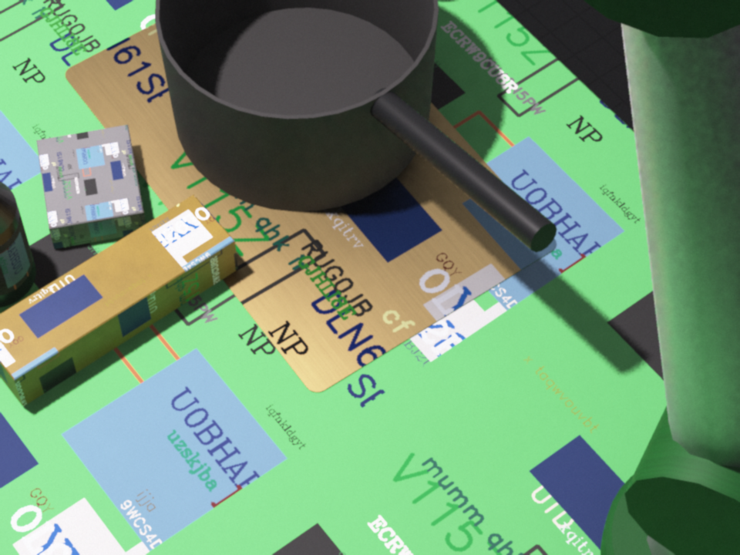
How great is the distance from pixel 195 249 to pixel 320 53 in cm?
22.2

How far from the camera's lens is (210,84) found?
1.388m

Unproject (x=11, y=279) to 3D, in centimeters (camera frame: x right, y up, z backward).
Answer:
(-24.9, -0.1, -126.6)

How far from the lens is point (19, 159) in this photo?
1356 mm

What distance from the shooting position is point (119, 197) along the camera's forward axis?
1.303m

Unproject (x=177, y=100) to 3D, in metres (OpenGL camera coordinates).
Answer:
(-0.137, 0.126, -1.295)

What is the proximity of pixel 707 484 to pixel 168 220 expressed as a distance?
0.461 metres

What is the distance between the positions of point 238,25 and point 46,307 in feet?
0.998

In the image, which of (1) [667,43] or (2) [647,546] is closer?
(1) [667,43]

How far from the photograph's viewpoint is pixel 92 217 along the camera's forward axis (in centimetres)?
129.4

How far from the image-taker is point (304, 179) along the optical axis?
129.5 centimetres

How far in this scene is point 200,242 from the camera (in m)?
1.269

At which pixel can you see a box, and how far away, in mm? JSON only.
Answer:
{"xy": [90, 186], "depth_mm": 1309}

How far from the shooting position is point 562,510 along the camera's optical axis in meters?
1.202

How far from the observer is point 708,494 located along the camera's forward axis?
99.4cm

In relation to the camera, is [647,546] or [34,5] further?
[34,5]

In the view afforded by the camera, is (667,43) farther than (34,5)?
No

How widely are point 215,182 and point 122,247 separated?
0.342 feet
